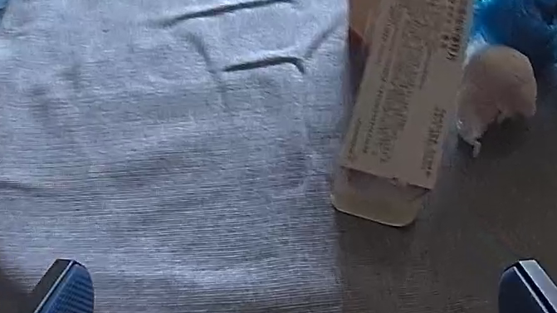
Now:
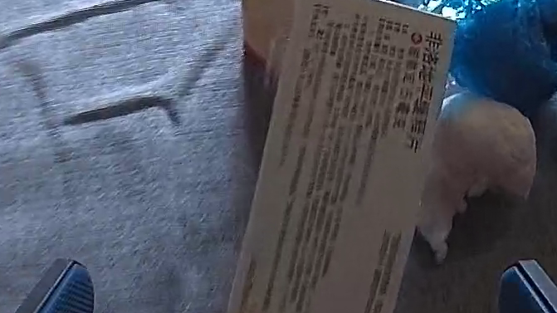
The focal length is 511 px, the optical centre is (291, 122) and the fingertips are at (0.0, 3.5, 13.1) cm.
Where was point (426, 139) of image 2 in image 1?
[459, 59]
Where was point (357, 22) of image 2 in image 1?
out of view
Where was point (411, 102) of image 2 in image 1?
[450, 34]
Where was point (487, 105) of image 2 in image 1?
[501, 48]
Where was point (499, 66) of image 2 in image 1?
[506, 25]
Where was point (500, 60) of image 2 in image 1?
[505, 21]
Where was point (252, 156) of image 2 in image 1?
[353, 90]
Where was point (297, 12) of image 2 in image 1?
out of view
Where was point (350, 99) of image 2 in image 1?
[415, 31]
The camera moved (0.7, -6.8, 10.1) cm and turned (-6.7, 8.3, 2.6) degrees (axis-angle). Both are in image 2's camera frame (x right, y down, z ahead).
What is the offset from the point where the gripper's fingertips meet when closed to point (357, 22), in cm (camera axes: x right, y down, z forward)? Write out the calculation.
In image 1: out of view, so can't triangulate
Depth ≈ 13.9 cm
Right of the camera = (x - centre x) · depth / focal length = (357 - 291) · 13.9 / 511 = 1.8 cm
Down from the camera = (y - centre y) · depth / focal length = (22 - 122) · 13.9 / 511 = -2.7 cm
Offset = (right, down, depth) - fingertips = (1.8, -2.7, 13.9) - (0.0, 3.5, 13.1) = (1.8, -6.2, 0.8) cm
Between the fingers? no
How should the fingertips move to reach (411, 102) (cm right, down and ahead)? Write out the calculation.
In image 1: (450, 34)
Lens distortion: small
Without the rotation = (450, 34) rotated by (6.7, -8.3, -2.6) degrees = (370, -31)
Parallax in y = -31 - 102 = -133 px
Pixels from centre = -31 - 122 = -153 px
Depth = (focal length · move down - pixels from centre · move ahead) / parallax = (511 · (-6.8) - (-153) · 10.1) / (-133) = (-3474.8 - (-1545.3)) / (-133) = -1929.5 / (-133) = 14.5 cm
Right of the camera = (x - centre x) · depth / focal length = (411 - 291) · 14.5 / 511 = 3.4 cm
Down from the camera = (y - centre y) · depth / focal length = (102 - 122) · 14.5 / 511 = -0.6 cm
Offset = (right, down, depth) - fingertips = (3.4, -0.6, 14.5) - (0.0, 3.5, 13.1) = (3.4, -4.1, 1.4) cm
Between the fingers? no
